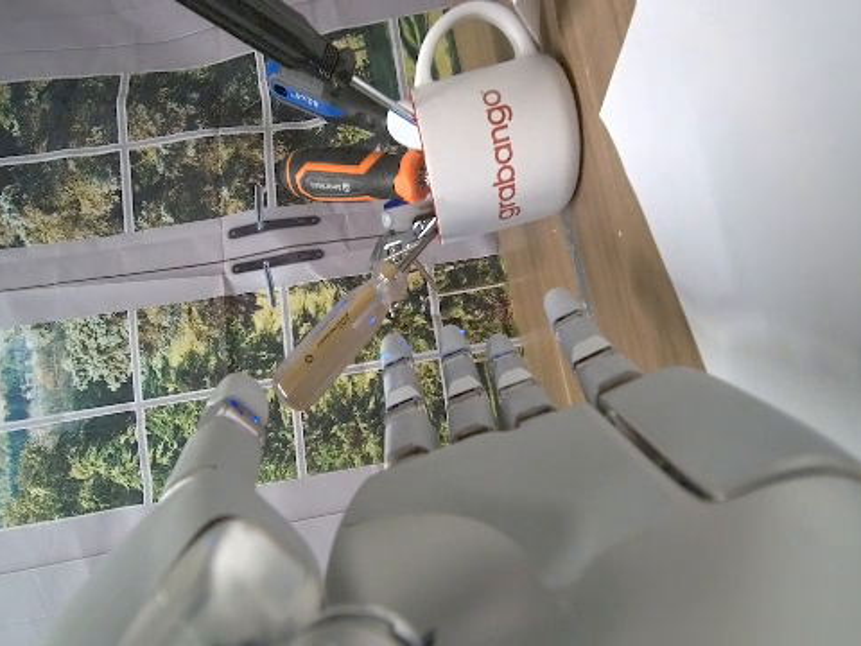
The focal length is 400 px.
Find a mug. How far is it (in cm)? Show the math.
Pixel: (497, 133)
Edge pixels: (420, 129), (575, 100)
Span in the image = √((575 − 420)² + (129 − 100)²) = 158 px
Real span ≈ 8.8 cm
Depth = focal length × real span ÷ span in the image = 400 × 8.8 ÷ 158 = 22.3 cm
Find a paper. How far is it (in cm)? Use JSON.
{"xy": [820, 198], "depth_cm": 10.0}
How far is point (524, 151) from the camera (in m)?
0.224
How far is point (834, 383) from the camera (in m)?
0.107
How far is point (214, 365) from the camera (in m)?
0.521
